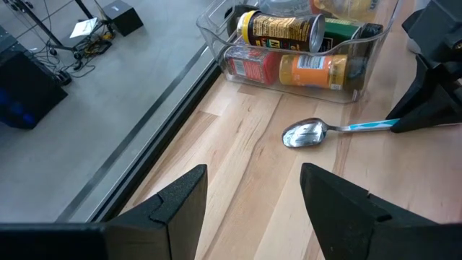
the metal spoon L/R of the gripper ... right
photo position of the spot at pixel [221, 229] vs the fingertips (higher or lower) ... lower
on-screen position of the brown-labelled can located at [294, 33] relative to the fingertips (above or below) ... above
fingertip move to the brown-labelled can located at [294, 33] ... right 6.8 cm / up 7.3 cm / forward 23.2 cm
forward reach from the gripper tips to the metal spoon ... 18.7 cm
